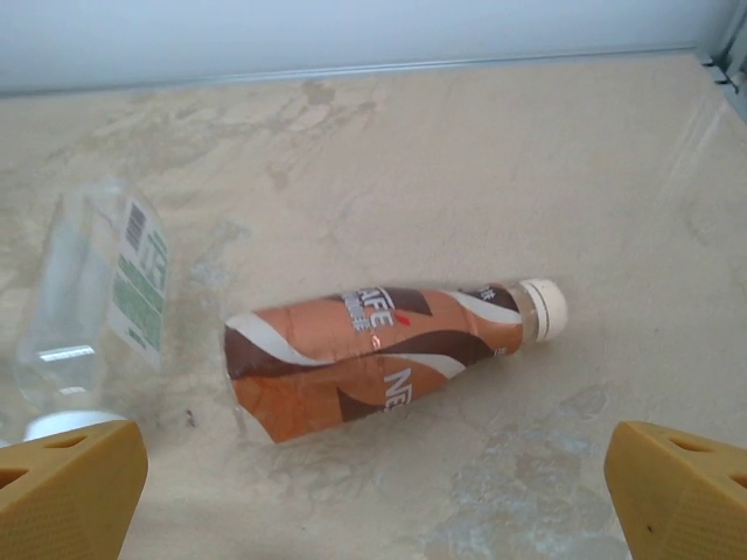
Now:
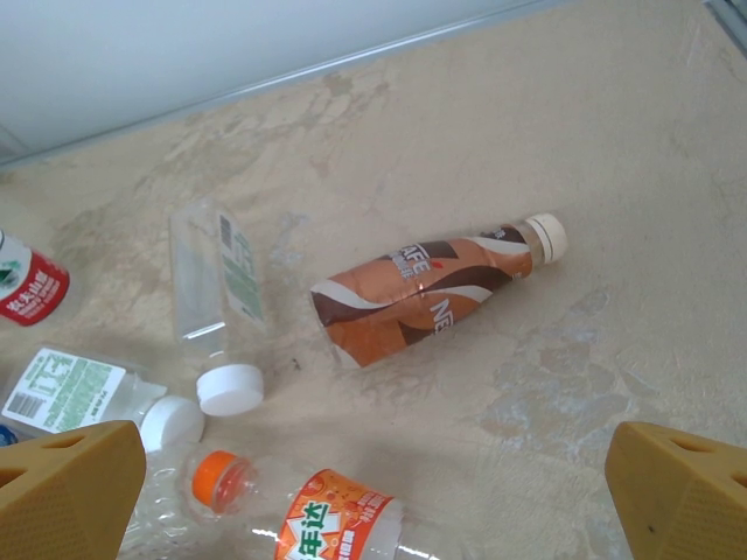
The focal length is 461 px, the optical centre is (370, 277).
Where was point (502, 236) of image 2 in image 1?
[490, 297]
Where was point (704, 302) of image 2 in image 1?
[727, 426]
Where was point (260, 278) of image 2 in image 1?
[172, 295]
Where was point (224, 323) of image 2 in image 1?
[92, 348]
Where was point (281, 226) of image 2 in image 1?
[215, 236]
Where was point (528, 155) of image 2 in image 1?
[524, 209]
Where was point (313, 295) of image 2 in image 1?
[226, 332]
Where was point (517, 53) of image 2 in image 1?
[522, 99]
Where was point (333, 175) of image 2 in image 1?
[291, 189]
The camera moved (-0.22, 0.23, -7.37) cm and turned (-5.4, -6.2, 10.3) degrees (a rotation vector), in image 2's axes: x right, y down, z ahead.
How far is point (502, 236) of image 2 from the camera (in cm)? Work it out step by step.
Match in image 1: (490, 297)
Lens distortion: small
Corrected for the turn = (490, 297) rotated by (5.4, 6.2, -10.3) degrees = (543, 226)
Disparity in x = 543 - 502 = 41 px
Pixels from centre = 543 - 370 = 173 px
Depth = (focal length * move right - pixels from centre * move ahead) / disparity = (461 * (-0.22) - 173 * (-7.37)) / 41 = (-101.42 - (-1275.01)) / 41 = 1173.59 / 41 = 28.6 cm
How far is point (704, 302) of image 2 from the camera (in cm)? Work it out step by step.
Match in image 1: (727, 426)
Lens distortion: small
Corrected for the turn = (727, 426) rotated by (5.4, 6.2, -10.3) degrees = (825, 316)
Disparity in x = 825 - 704 = 121 px
Pixels from centre = 825 - 370 = 455 px
Depth = (focal length * move right - pixels from centre * move ahead) / disparity = (461 * (-0.22) - 455 * (-7.37)) / 121 = (-101.42 - (-3353.35)) / 121 = 3251.93 / 121 = 26.9 cm
